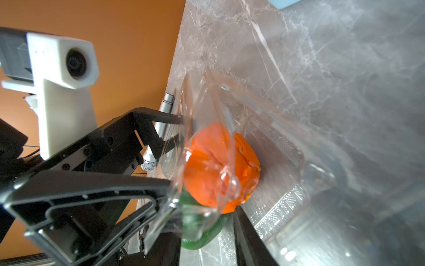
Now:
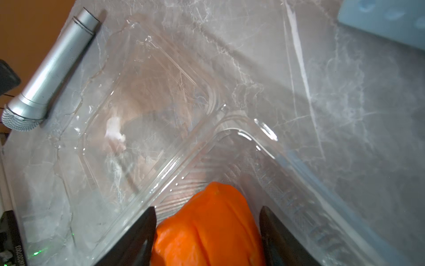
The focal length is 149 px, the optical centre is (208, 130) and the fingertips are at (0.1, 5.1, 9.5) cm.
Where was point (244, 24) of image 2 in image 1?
[233, 49]
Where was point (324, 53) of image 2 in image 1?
[279, 33]
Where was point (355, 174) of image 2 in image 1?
[322, 101]
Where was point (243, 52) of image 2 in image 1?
[235, 65]
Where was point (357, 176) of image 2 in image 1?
[324, 101]
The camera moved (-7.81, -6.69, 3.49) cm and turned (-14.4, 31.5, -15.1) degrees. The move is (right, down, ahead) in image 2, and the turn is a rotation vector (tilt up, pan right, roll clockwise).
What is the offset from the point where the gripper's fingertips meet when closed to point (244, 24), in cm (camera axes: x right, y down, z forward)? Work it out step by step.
Match in image 1: (233, 49)
Lens distortion: small
Without the rotation = (233, 49) rotated by (14.4, -31.5, 15.1) degrees = (177, -11)
Parallax in x = 177 - 244 = -67 px
Pixels from centre = 177 - 208 = -31 px
Depth = (focal length * move right - pixels from centre * move ahead) / parallax = (149 * (-7.81) - (-31) * 3.49) / (-67) = (-1163.69 - (-108.19)) / (-67) = -1055.5 / (-67) = 15.8 cm
Right of the camera ≈ 3.8 cm
Down from the camera ≈ -10.5 cm
Offset = (right, down, depth) - fingertips = (3.8, -10.5, 15.8) - (0.1, 5.1, 9.5) = (3.7, -15.6, 6.3) cm
Would closing now pinch that exact spot? no
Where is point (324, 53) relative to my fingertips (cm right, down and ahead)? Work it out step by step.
Match in image 1: (279, 33)
Lens distortion: small
Without the rotation = (279, 33) rotated by (14.4, -31.5, 15.1) degrees = (226, 4)
Parallax in x = 226 - 324 = -98 px
Pixels from centre = 226 - 208 = 18 px
Depth = (focal length * move right - pixels from centre * move ahead) / parallax = (149 * (-7.81) - 18 * 3.49) / (-98) = (-1163.69 - 62.82) / (-98) = -1226.51 / (-98) = 12.5 cm
Right of the camera ≈ 9.8 cm
Down from the camera ≈ -6.0 cm
Offset = (right, down, depth) - fingertips = (9.8, -6.0, 12.5) - (0.1, 5.1, 9.5) = (9.7, -11.1, 3.0) cm
Would closing now pinch that exact spot? no
